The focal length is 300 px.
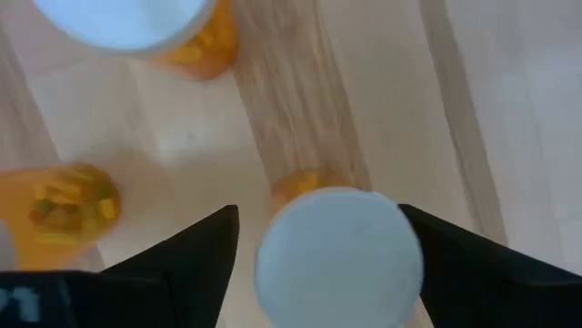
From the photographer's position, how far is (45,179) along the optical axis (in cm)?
12.2

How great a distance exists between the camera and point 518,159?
0.474 feet

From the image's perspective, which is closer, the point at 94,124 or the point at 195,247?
the point at 195,247

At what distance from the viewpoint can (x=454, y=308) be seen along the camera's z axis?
7.3 cm

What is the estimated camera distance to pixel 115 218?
13.4 centimetres

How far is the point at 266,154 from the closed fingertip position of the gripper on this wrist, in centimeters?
4.3

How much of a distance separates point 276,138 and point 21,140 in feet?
0.375

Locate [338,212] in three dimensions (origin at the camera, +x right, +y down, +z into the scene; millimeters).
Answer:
(11, 11, 74)

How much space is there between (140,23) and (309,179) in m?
0.090

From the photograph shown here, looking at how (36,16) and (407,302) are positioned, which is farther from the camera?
(36,16)

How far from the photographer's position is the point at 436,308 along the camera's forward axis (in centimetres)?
8.1

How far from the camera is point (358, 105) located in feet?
0.448

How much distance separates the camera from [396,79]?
136 mm

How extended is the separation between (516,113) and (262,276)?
5.68 inches

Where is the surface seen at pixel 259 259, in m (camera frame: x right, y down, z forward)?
(-0.009, 0.023, 0.074)

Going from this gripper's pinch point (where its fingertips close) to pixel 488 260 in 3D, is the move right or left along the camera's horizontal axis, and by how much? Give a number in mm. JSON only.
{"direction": "right", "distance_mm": 33}

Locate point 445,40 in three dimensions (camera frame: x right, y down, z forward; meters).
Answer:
(0.070, -0.058, 0.135)

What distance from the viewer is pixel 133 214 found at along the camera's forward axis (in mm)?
137

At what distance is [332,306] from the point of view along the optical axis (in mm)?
77

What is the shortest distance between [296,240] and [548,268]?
0.178 feet

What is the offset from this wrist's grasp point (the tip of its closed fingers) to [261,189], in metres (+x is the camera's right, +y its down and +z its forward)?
(-0.025, -0.009, 0.029)

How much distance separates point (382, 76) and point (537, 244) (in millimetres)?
120

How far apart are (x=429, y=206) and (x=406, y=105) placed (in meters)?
0.051

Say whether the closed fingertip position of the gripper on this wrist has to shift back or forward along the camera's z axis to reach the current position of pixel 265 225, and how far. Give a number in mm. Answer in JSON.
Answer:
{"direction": "forward", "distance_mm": 32}

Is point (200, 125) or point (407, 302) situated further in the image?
point (200, 125)
